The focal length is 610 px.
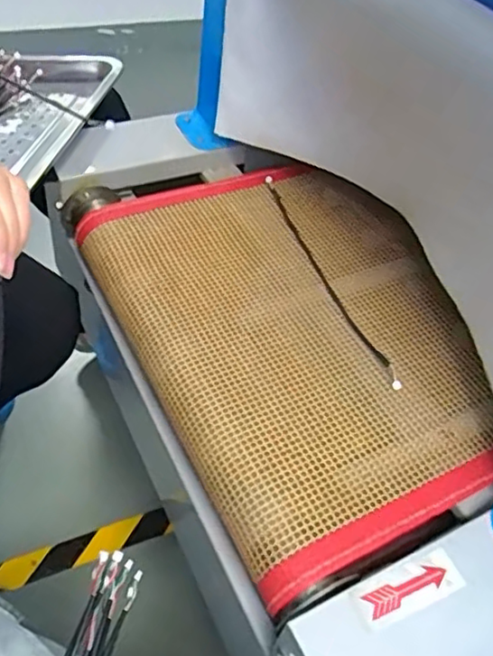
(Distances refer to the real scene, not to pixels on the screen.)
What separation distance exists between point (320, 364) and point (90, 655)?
10.52 inches

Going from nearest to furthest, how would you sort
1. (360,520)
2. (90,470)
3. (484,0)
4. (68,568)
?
(484,0)
(360,520)
(68,568)
(90,470)

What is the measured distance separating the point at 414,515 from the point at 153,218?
35.4cm

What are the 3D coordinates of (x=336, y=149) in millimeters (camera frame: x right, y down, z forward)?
(83, -165, 559)

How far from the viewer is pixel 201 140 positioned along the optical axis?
676 mm

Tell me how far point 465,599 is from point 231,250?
349 millimetres

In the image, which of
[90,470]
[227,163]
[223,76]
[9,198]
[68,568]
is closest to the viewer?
[9,198]

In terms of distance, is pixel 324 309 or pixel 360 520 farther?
pixel 324 309

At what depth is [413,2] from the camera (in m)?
0.39

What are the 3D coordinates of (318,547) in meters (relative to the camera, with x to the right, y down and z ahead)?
(0.046, 0.142, 0.402)

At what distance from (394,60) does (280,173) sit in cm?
23.4

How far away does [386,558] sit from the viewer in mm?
400

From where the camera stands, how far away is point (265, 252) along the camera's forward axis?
1.919 feet

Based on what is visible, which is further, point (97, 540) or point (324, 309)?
point (97, 540)

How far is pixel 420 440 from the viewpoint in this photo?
1.534ft

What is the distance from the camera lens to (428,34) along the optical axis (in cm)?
37.8

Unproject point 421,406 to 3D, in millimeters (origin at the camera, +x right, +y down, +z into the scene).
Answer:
(138, 62, 488)

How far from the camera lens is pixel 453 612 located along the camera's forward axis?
0.38 meters

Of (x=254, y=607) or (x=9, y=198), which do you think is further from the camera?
(x=254, y=607)

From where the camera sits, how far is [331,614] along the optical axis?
36.5 centimetres

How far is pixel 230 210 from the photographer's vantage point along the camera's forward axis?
2.020ft

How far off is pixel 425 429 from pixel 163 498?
59.2 centimetres

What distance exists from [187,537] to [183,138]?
59.2 centimetres
